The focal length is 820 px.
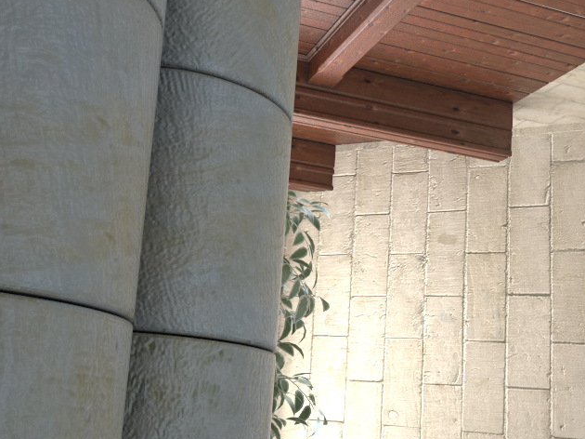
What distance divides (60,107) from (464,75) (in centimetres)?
523

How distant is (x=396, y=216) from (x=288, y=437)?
199 centimetres

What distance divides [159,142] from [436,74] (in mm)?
5031

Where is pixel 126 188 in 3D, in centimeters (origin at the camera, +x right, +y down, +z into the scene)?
(-12, -2, 58)

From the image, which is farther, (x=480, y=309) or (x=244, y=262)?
(x=480, y=309)

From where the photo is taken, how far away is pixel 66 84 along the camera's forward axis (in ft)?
1.76

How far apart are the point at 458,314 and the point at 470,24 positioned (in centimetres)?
230

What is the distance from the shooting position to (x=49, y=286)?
508 mm

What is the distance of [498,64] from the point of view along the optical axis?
533cm

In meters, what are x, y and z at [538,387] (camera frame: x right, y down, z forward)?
(1.76, 1.20, 5.83)

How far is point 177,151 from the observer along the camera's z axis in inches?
28.0

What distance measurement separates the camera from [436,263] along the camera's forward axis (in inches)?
251

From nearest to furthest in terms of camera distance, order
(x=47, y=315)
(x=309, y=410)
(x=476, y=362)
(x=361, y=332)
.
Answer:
(x=47, y=315) < (x=309, y=410) < (x=476, y=362) < (x=361, y=332)

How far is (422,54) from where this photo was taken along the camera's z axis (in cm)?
527

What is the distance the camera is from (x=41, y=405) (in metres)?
0.49

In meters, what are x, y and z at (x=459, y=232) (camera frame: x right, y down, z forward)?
(1.29, 0.10, 6.37)

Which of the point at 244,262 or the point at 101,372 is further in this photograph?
the point at 244,262

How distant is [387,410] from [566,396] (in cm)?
133

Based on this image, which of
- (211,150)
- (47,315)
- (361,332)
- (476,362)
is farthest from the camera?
(361,332)

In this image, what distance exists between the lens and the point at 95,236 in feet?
1.78

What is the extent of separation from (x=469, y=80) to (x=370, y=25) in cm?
128

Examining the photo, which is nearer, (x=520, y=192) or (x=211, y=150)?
(x=211, y=150)

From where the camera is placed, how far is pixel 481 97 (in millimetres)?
5814
